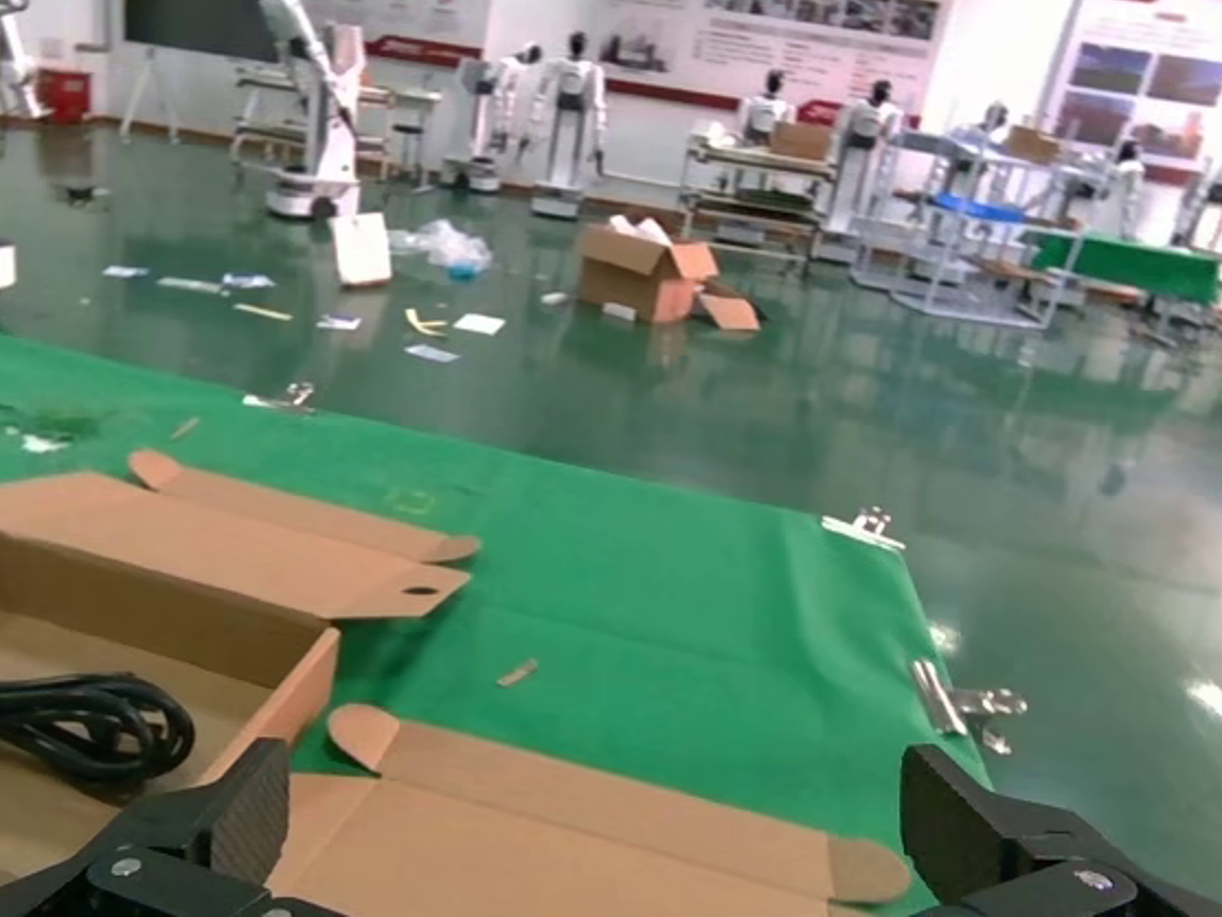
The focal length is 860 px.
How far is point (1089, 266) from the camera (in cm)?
493.0
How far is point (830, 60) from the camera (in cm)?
576.8
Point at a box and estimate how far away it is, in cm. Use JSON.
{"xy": [639, 275], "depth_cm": 442.3}
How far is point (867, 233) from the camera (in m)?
5.705
